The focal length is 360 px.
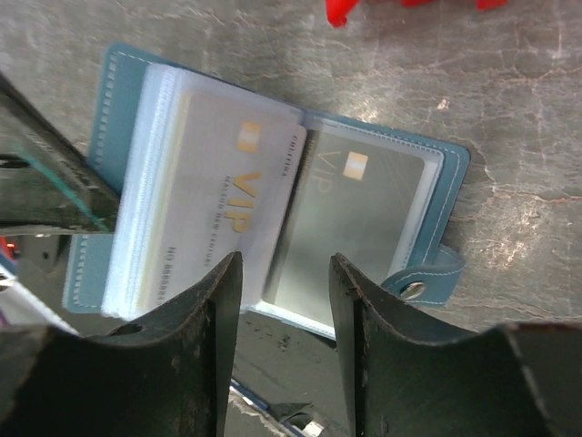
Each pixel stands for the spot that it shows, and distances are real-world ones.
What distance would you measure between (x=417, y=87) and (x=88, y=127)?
0.708 feet

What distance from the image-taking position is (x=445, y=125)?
150mm

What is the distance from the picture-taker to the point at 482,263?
15.1 cm

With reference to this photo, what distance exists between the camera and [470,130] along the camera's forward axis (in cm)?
14.6

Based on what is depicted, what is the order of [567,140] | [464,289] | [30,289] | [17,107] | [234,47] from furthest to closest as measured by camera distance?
[30,289] → [234,47] → [464,289] → [567,140] → [17,107]

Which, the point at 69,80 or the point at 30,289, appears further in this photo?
the point at 30,289

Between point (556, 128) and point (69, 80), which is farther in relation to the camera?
point (69, 80)

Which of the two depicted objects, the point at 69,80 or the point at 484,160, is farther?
the point at 69,80

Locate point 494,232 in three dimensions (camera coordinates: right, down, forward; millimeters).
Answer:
(86, 5, 148)

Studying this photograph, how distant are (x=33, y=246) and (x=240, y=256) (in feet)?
0.76

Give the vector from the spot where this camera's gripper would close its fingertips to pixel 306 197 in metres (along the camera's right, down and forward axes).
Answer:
(0.010, -0.028, 0.018)

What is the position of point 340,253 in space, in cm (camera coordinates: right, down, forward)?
(2.4, 1.6, 16.7)

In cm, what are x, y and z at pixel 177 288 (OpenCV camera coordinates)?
(-4.4, 2.7, 13.9)

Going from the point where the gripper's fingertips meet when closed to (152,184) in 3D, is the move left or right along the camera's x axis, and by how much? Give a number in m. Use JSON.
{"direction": "left", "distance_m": 0.044}

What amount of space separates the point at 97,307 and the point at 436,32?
0.587ft

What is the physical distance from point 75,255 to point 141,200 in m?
0.04

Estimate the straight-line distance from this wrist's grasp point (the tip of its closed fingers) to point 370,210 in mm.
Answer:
45

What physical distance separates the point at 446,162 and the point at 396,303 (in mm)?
80

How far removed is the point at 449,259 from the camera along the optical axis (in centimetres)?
15.3

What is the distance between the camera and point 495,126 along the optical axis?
142 mm

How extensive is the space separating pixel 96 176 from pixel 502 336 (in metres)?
0.13

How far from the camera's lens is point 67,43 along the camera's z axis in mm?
242

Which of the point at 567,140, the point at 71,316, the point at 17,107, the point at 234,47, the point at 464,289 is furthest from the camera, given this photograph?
the point at 71,316

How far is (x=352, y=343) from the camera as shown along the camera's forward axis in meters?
0.10

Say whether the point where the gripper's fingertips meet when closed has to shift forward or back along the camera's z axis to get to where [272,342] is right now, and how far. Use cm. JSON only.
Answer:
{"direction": "forward", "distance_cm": 5.5}

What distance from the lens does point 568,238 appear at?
13.7cm

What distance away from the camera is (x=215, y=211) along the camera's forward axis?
0.452 feet
